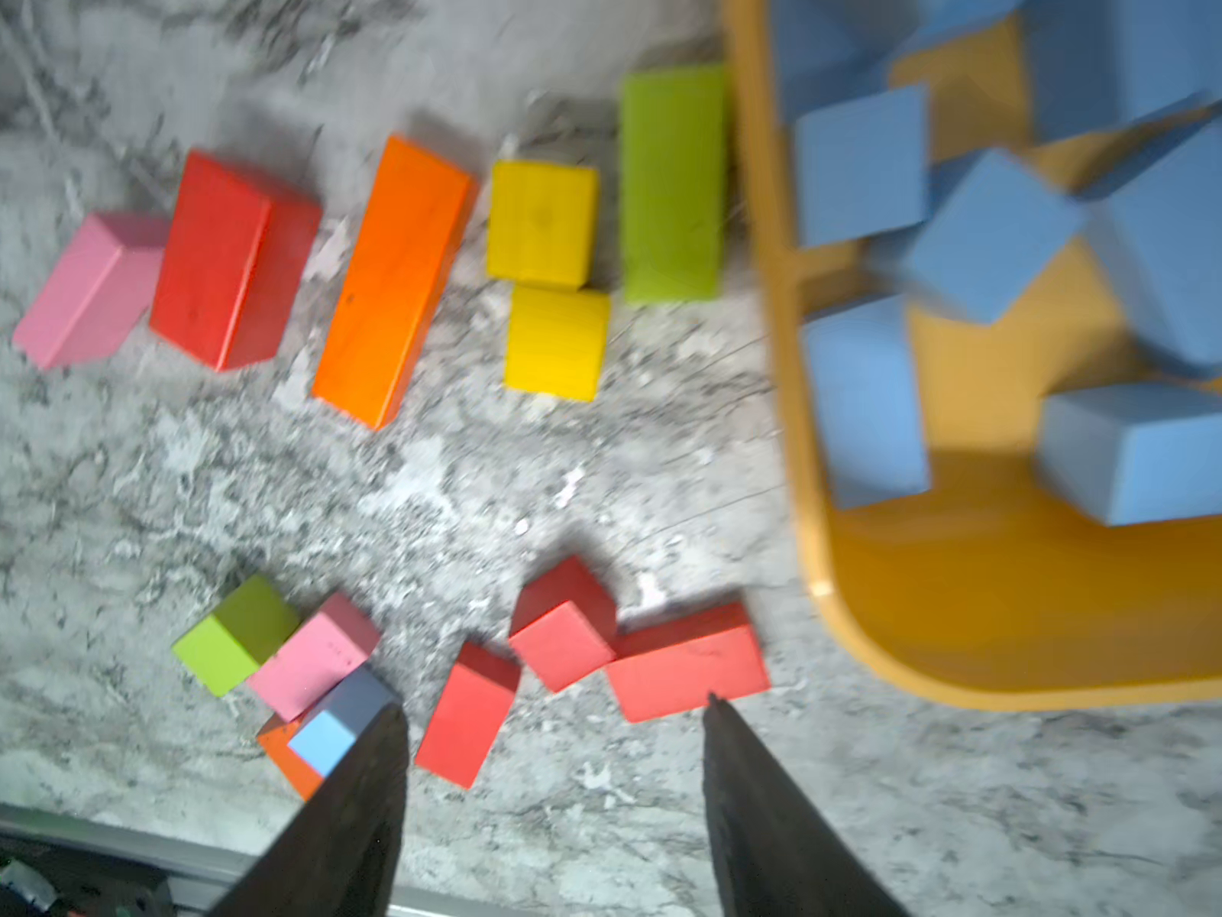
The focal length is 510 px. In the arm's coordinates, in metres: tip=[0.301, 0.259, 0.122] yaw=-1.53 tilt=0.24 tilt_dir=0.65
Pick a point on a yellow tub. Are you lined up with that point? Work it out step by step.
Yellow tub: pixel (1000, 603)
Where the gripper would land: (599, 501)
Gap right in the picture ≈ 0.124 m
Gap up in the picture ≈ -0.010 m
Picture right, in the arm's axes = (cos(yaw), sin(yaw)) = (cos(-1.53), sin(-1.53)) = (0.041, -0.999)
Picture up, in the arm's axes = (-sin(yaw), cos(yaw)) = (0.999, 0.041)
Move = gap right × picture right + gap up × picture up = 0.124 × (0.041, -0.999) + (-0.010) × (0.999, 0.041) = (-0.005, -0.124) m
New position = tip + move = (0.301, 0.259) + (-0.005, -0.124) = (0.296, 0.135) m
Length of the move = √((-0.005)² + (-0.124)²) = 0.124 m
Lined up (within 0.02 m)? 0.124 ≥ 0.02, so no
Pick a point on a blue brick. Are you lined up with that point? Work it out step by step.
Blue brick: pixel (965, 262)
Where the gripper would land: (599, 501)
Gap right in the picture ≈ 0.094 m
Gap up in the picture ≈ 0.082 m
Picture right, in the arm's axes = (cos(yaw), sin(yaw)) = (cos(-1.53), sin(-1.53)) = (0.041, -0.999)
Picture up, in the arm's axes = (-sin(yaw), cos(yaw)) = (0.999, 0.041)
Move = gap right × picture right + gap up × picture up = 0.094 × (0.041, -0.999) + 0.082 × (0.999, 0.041) = (0.086, -0.091) m
New position = tip + move = (0.301, 0.259) + (0.086, -0.091) = (0.387, 0.168) m
Length of the move = √(0.086² + (-0.091)²) = 0.125 m
Lined up (within 0.02 m)? 0.125 ≥ 0.02, so no
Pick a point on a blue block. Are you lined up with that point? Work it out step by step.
Blue block: pixel (1149, 450)
Where the gripper would land: (599, 501)
Gap right in the picture ≈ 0.153 m
Gap up in the picture ≈ 0.036 m
Picture right, in the arm's axes = (cos(yaw), sin(yaw)) = (cos(-1.53), sin(-1.53)) = (0.041, -0.999)
Picture up, in the arm's axes = (-sin(yaw), cos(yaw)) = (0.999, 0.041)
Move = gap right × picture right + gap up × picture up = 0.153 × (0.041, -0.999) + 0.036 × (0.999, 0.041) = (0.042, -0.151) m
New position = tip + move = (0.301, 0.259) + (0.042, -0.151) = (0.343, 0.108) m
Length of the move = √(0.042² + (-0.151)²) = 0.157 m
Lined up (within 0.02 m)? 0.157 ≥ 0.02, so no
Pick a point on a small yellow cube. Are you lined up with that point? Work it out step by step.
Small yellow cube: pixel (542, 205)
Where the gripper would land: (599, 501)
Gap right in the picture ≈ -0.017 m
Gap up in the picture ≈ 0.097 m
Picture right, in the arm's axes = (cos(yaw), sin(yaw)) = (cos(-1.53), sin(-1.53)) = (0.041, -0.999)
Picture up, in the arm's axes = (-sin(yaw), cos(yaw)) = (0.999, 0.041)
Move = gap right × picture right + gap up × picture up = -0.017 × (0.041, -0.999) + 0.097 × (0.999, 0.041) = (0.096, 0.021) m
New position = tip + move = (0.301, 0.259) + (0.096, 0.021) = (0.397, 0.280) m
Length of the move = √(0.096² + 0.021²) = 0.098 m
Lined up (within 0.02 m)? 0.098 ≥ 0.02, so no
